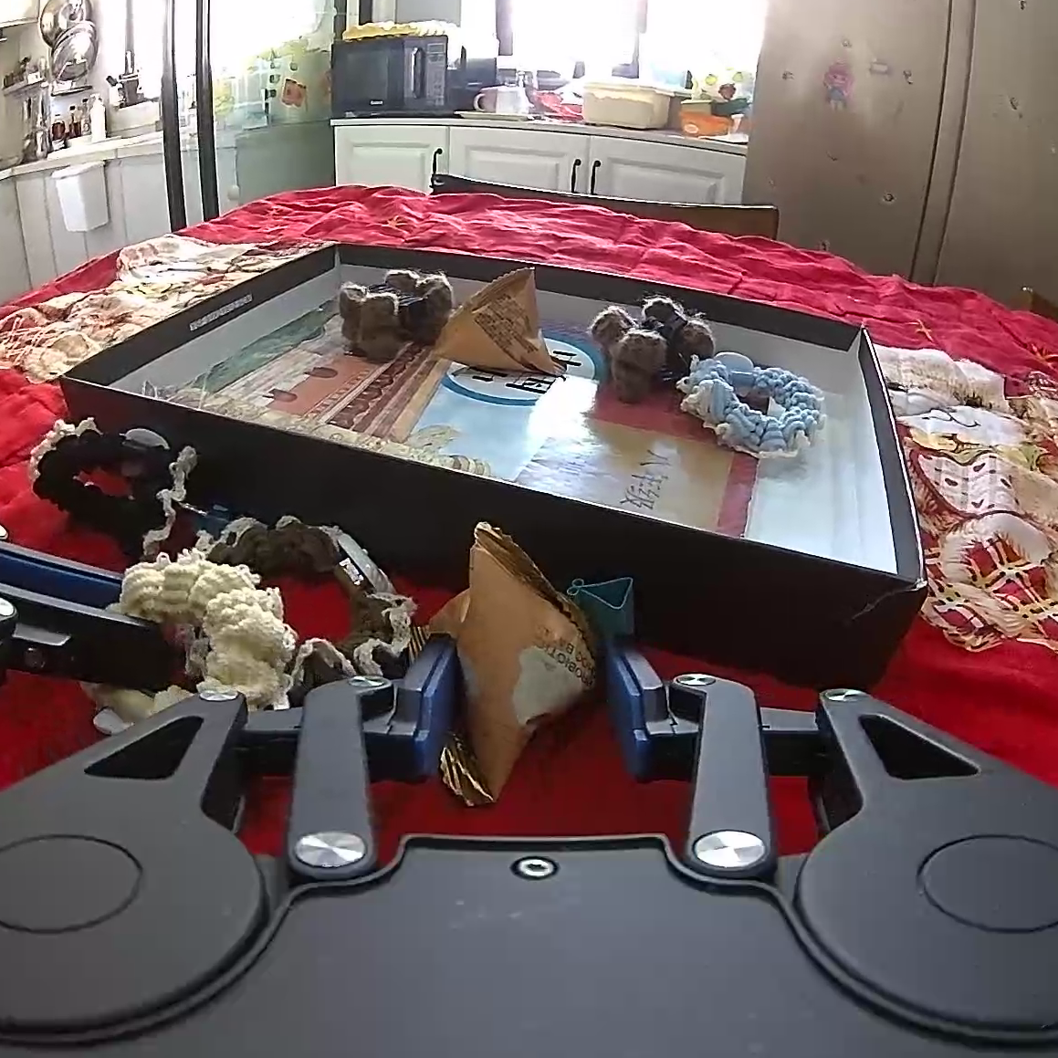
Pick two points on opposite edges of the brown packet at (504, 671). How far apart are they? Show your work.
Physical span ~ 3.4 cm
Opposite edges: (437, 613), (555, 714)
Apparent span = sqrt((555 - 437)**2 + (714 - 613)**2) = 155 px
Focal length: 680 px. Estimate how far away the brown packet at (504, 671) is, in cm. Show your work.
Distance = focal length * physical span / apparent span = 680 * 3.4 / 155 = 14.9 cm
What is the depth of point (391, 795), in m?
0.136
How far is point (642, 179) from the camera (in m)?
1.714
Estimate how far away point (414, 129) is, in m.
1.884
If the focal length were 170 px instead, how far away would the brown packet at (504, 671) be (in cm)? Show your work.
Distance = focal length * physical span / apparent span = 170 * 3.4 / 155 = 3.7 cm
